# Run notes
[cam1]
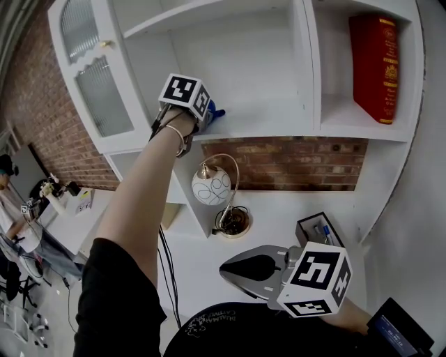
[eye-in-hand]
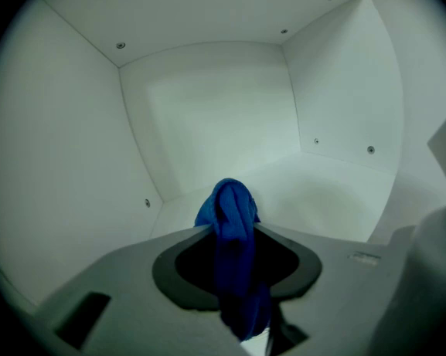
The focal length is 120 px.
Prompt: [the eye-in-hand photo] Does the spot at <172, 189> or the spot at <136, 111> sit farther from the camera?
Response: I think the spot at <172, 189>.

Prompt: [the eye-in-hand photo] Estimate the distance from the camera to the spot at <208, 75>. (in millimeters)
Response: Maybe 183 mm.

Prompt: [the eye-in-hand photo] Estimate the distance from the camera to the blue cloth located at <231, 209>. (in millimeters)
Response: I'd say 94 mm.

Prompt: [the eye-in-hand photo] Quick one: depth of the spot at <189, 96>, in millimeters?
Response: Somewhere near 192 mm.

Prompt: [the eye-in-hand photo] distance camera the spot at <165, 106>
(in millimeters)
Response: 188 mm, roughly.

